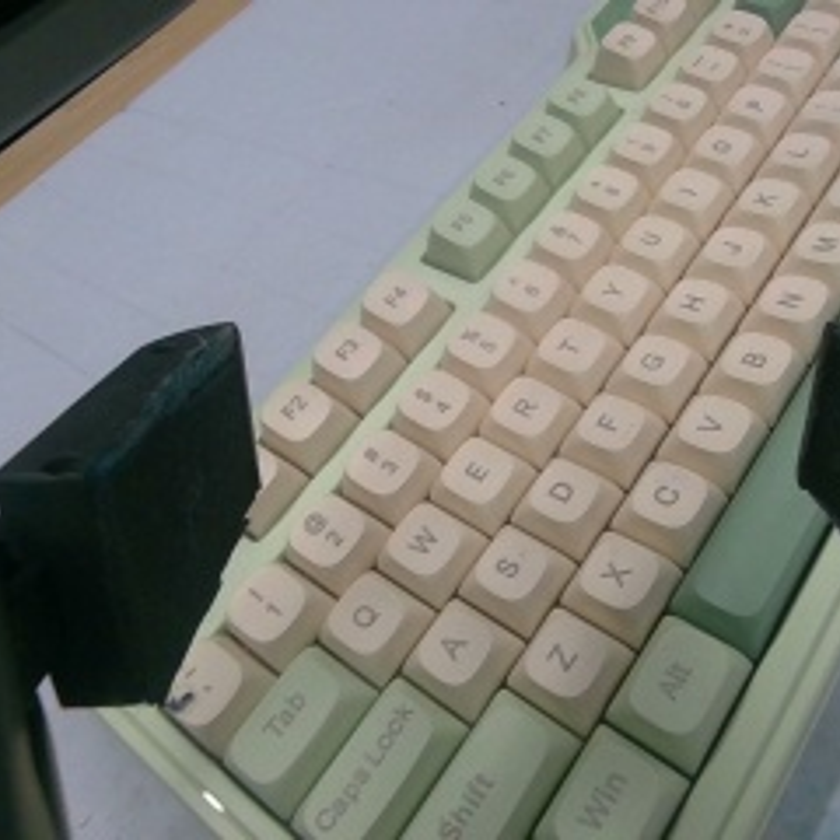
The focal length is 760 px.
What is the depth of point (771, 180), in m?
0.192
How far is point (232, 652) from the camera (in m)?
0.150
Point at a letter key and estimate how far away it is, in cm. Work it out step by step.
Location: (519, 509)
Edge pixels: (534, 487), (604, 526)
Span in pixels = √((604 − 534)² + (526 − 487)²) = 80 px
Physical span ≈ 1.6 cm
Depth = focal length × physical span / span in pixels = 760 × 1.6 / 80 = 15.2 cm
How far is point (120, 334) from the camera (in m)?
0.274
